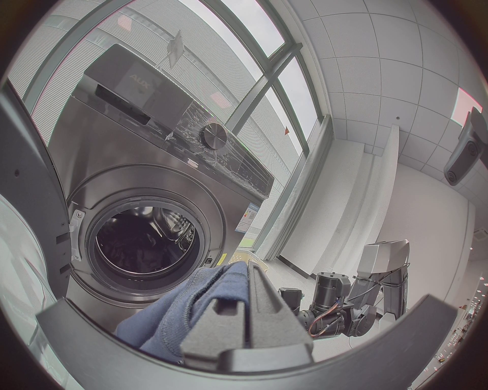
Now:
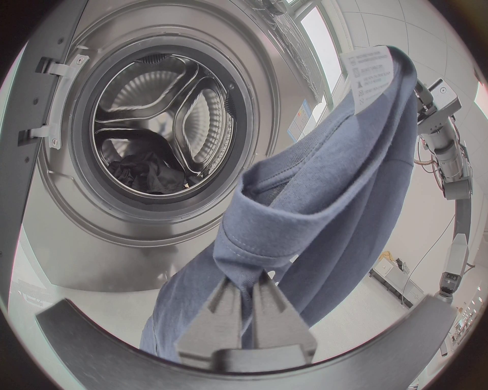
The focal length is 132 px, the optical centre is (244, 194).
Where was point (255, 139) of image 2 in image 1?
[207, 243]
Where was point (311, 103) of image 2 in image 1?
[257, 202]
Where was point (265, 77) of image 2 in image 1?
[210, 204]
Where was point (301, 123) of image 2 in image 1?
[249, 219]
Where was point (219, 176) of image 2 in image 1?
[185, 262]
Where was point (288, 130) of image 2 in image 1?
[236, 229]
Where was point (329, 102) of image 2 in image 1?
[305, 149]
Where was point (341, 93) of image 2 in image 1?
[316, 139]
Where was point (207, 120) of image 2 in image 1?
hidden
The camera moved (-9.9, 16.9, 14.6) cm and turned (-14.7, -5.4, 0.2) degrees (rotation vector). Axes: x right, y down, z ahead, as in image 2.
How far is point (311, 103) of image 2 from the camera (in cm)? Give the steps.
Same point in image 1: (257, 202)
Lens distortion: too large to triangulate
Depth ≈ 30.3 cm
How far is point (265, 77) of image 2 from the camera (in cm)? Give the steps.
Same point in image 1: (210, 204)
Lens distortion: too large to triangulate
Depth ≈ 20.5 cm
